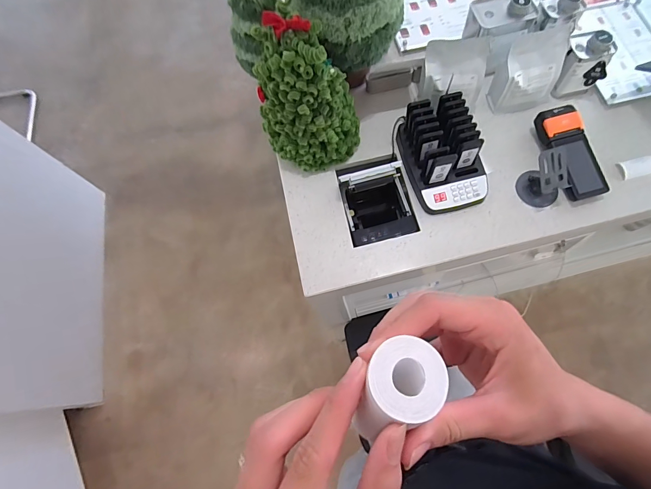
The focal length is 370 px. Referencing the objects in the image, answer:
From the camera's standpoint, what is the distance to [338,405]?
192 millimetres

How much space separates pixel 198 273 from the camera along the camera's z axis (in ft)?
5.114

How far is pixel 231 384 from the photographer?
4.589ft

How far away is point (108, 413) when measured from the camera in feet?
4.499

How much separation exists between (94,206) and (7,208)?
12.35 inches

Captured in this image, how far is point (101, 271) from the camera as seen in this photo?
1600mm

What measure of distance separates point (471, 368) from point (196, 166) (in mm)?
1665

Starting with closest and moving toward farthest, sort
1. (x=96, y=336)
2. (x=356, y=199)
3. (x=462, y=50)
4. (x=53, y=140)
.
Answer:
(x=462, y=50), (x=356, y=199), (x=96, y=336), (x=53, y=140)

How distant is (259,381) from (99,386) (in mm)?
605

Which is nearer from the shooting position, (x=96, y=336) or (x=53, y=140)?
(x=96, y=336)

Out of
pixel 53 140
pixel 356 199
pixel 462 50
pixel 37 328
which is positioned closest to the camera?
pixel 462 50

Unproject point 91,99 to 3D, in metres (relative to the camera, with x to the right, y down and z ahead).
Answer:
(-1.138, -0.714, 1.970)

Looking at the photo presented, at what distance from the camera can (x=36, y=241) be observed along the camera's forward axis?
1393 millimetres

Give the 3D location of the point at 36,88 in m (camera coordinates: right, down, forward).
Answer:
(-1.387, -0.759, 1.973)

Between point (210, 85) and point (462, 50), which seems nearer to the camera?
point (462, 50)

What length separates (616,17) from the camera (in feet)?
2.779

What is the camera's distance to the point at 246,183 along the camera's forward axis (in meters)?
1.689

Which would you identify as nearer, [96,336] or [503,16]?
[503,16]

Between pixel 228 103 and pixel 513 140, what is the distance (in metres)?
1.577

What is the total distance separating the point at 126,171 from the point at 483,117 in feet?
4.980

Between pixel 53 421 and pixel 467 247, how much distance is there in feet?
4.694

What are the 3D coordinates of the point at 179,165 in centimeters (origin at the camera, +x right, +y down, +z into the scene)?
(-63.5, -35.0, 172.7)

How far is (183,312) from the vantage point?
1516mm
